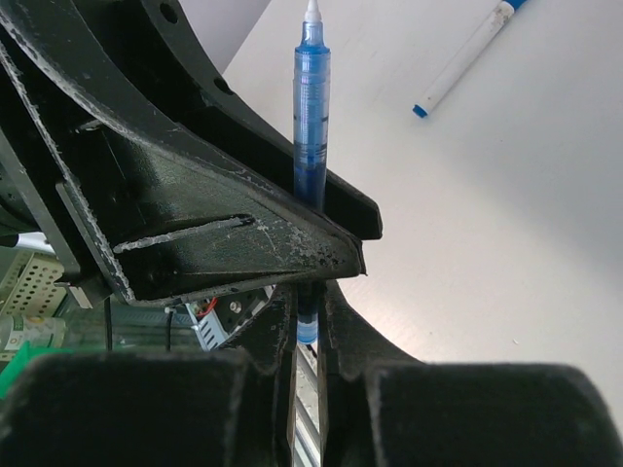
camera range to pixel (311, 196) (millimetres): 117
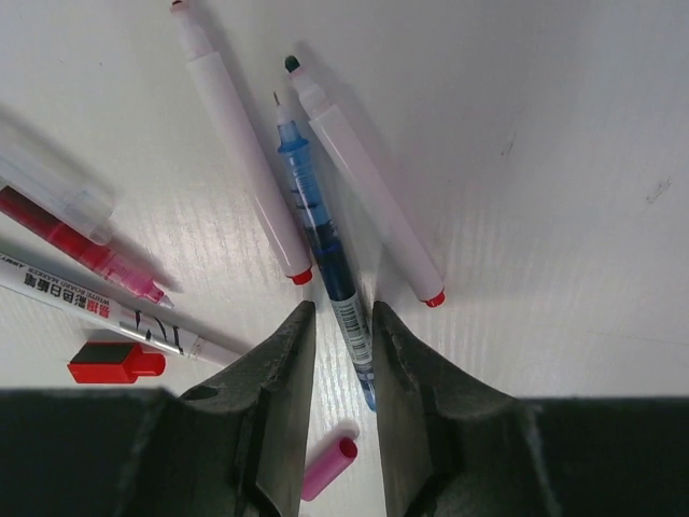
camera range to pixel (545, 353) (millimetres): 156
